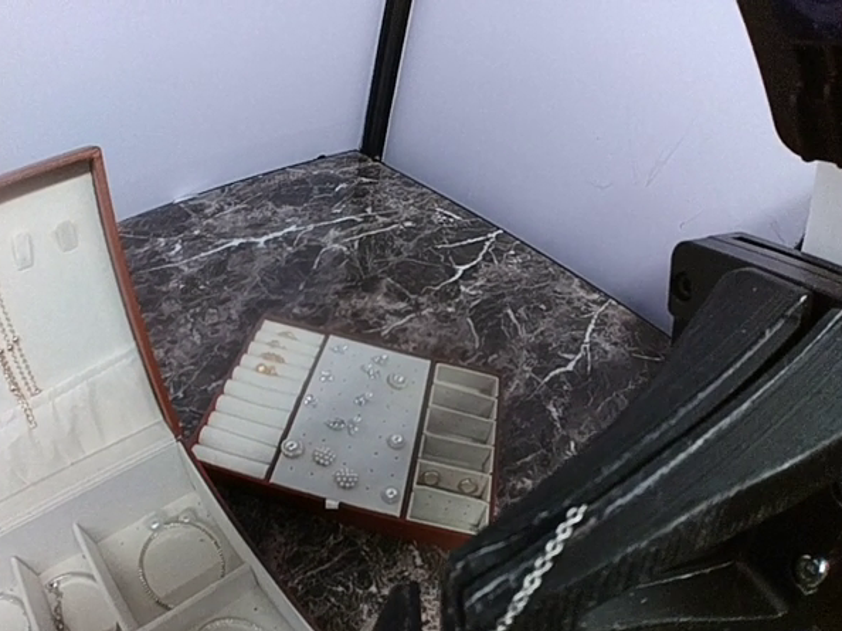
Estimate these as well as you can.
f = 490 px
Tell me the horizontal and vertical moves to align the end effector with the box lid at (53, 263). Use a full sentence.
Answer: To face the box lid at (53, 263) head-on, the hand should translate 7.3 inches to the left and 1.8 inches up.
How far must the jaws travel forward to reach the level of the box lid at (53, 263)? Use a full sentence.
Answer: Along where the gripper points, the separation between its tips and the box lid at (53, 263) is 5.0 inches.
